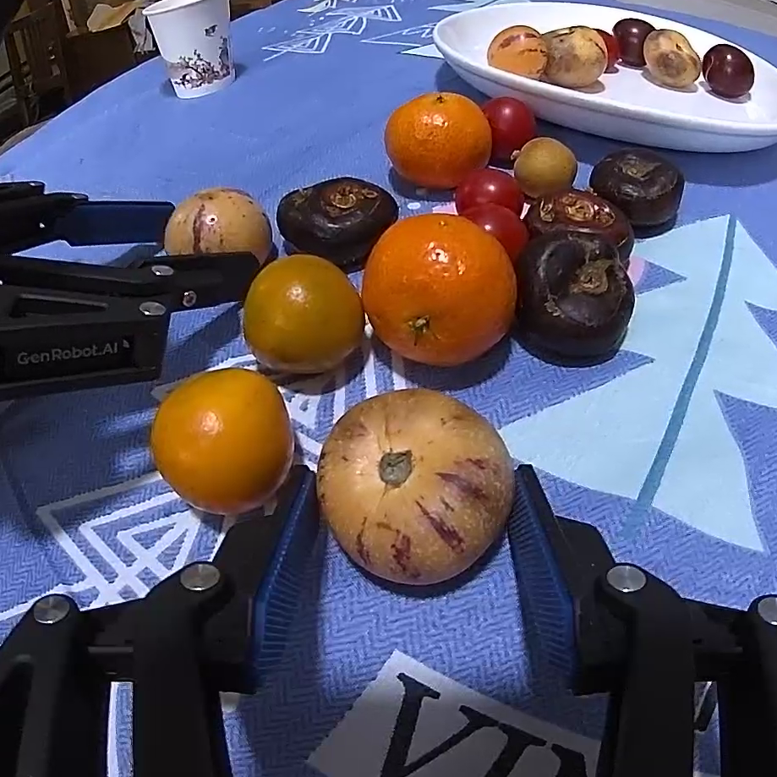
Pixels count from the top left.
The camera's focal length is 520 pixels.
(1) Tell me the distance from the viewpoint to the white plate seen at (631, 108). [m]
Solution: About 0.204 meters
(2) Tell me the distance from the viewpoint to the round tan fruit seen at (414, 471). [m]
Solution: About 0.107 meters
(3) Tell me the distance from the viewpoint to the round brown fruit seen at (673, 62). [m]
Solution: About 0.279 meters
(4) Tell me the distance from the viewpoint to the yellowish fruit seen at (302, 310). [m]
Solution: About 0.144 meters
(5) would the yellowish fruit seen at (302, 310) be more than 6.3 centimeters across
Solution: No
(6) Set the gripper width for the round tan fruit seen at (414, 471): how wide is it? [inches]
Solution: About 1.8 inches
